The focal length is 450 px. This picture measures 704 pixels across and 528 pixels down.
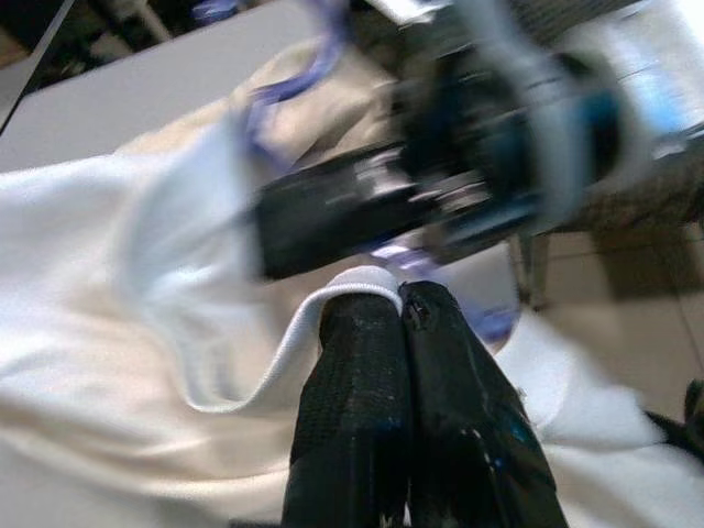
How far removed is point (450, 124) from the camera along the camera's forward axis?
0.122m

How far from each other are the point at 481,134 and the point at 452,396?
8.0 centimetres

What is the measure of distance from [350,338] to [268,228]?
78 millimetres

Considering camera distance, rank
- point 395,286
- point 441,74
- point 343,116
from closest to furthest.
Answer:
point 395,286, point 441,74, point 343,116

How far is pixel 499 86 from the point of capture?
114mm

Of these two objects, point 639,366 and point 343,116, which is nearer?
point 343,116

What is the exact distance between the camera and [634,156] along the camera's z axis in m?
0.128

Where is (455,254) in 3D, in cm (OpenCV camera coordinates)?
(3.2, -0.4, 14.2)

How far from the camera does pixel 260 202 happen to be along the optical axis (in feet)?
0.462

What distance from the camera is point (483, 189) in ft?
0.409

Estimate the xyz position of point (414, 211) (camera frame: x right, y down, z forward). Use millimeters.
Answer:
(18, -16, 133)

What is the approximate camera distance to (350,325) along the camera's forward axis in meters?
0.073

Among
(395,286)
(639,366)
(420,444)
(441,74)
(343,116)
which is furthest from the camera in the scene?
(639,366)

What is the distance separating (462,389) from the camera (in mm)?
60

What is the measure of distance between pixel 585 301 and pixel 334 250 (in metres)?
0.890

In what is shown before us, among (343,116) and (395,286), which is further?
(343,116)

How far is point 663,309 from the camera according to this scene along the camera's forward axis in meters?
0.857

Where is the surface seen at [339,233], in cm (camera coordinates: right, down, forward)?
(-0.4, -1.0, 13.6)

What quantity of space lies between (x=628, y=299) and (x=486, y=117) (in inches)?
36.13

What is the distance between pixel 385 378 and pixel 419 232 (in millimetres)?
82

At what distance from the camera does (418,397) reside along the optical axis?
62 mm
